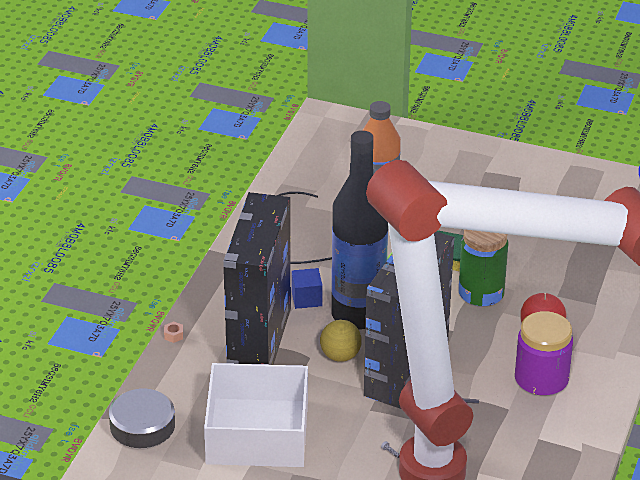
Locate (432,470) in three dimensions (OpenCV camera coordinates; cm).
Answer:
(14.1, 29.0, 252.0)

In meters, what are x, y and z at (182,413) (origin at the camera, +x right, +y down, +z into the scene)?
(-0.182, 0.229, 2.650)

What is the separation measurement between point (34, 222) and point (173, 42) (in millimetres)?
763

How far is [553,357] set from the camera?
2631 mm

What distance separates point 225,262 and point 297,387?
0.201 m

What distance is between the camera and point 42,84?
4.769m

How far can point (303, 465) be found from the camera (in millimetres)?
2571

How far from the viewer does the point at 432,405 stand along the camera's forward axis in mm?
2454

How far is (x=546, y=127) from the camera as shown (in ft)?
15.228

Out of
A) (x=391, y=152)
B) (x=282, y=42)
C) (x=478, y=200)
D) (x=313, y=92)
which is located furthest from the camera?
(x=282, y=42)

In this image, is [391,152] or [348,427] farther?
[391,152]

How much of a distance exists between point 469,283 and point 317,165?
0.396 m

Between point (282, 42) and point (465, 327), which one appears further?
point (282, 42)

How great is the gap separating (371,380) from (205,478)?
263mm

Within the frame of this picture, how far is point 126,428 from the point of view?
8.460ft

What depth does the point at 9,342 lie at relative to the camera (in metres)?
4.046

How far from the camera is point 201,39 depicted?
16.162 ft

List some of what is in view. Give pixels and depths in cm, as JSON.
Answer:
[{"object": "bottle", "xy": [356, 236], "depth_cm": 268.2}]
